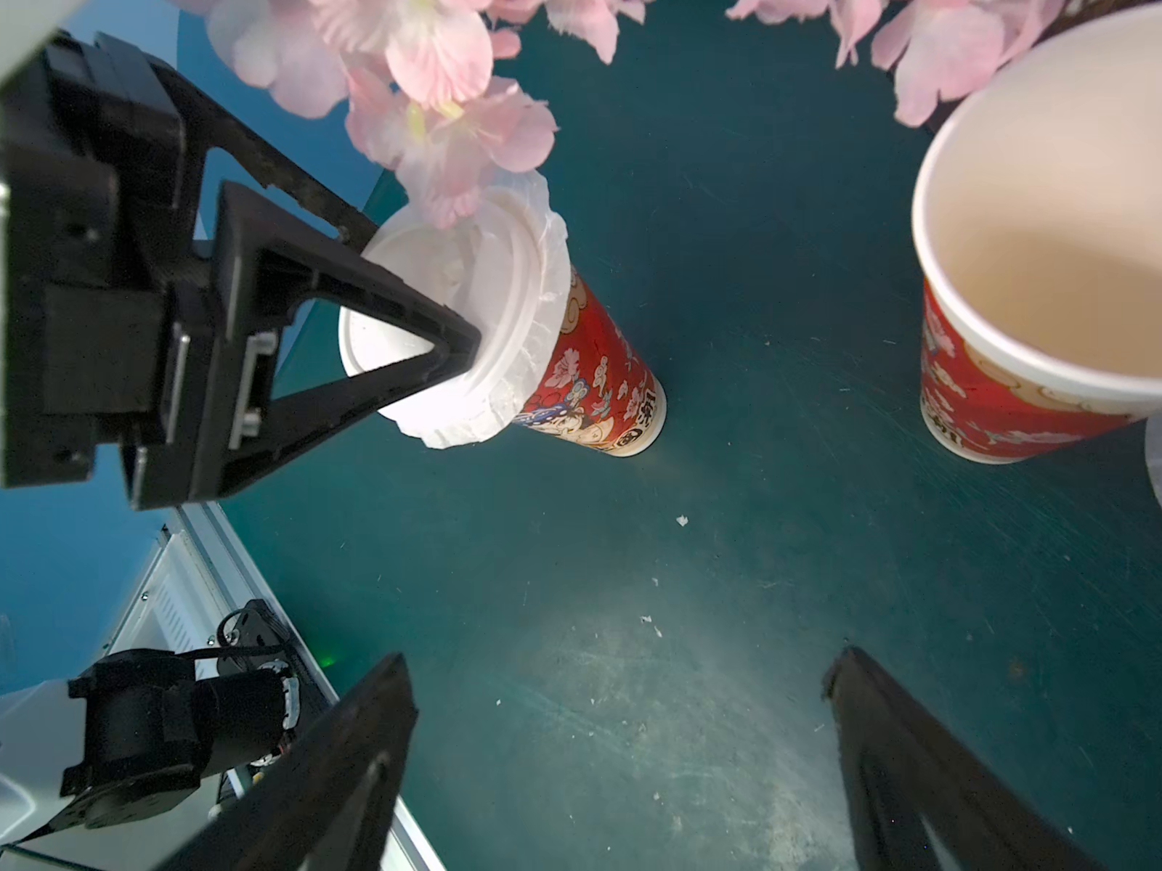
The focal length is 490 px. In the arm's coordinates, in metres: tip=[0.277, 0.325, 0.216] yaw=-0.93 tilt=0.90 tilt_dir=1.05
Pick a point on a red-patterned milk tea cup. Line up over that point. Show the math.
Red-patterned milk tea cup: pixel (593, 368)
Going straight down, the gripper lands at: (775, 641)
Offset right in the picture ≈ -0.052 m
Offset up in the picture ≈ 0.114 m
Picture right, in the arm's axes = (cos(yaw), sin(yaw)) = (cos(-0.93), sin(-0.93)) = (0.598, -0.802)
Picture up, in the arm's axes = (-sin(yaw), cos(yaw)) = (0.802, 0.598)
Move = offset right * picture right + offset up * picture up = -0.052 * (0.598, -0.802) + 0.114 * (0.802, 0.598) = (0.060, 0.110) m
Target = tip + move = (0.277, 0.325) + (0.060, 0.110) = (0.337, 0.435) m
Length of the move = sqrt(0.060^2 + 0.110^2) = 0.125 m
Lined up to begin with (within 0.02 m)? 0.125 >= 0.02, so no
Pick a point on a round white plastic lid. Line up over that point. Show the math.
Round white plastic lid: pixel (506, 284)
Going straight down, the gripper lands at: (775, 641)
Offset right in the picture ≈ -0.049 m
Offset up in the picture ≈ 0.112 m
Picture right, in the arm's axes = (cos(yaw), sin(yaw)) = (cos(-0.93), sin(-0.93)) = (0.598, -0.802)
Picture up, in the arm's axes = (-sin(yaw), cos(yaw)) = (0.802, 0.598)
Move = offset right * picture right + offset up * picture up = -0.049 * (0.598, -0.802) + 0.112 * (0.802, 0.598) = (0.061, 0.106) m
Target = tip + move = (0.277, 0.325) + (0.061, 0.106) = (0.338, 0.431) m
Length of the move = sqrt(0.061^2 + 0.106^2) = 0.122 m
Lined up to begin with (within 0.02 m)? 0.122 >= 0.02, so no
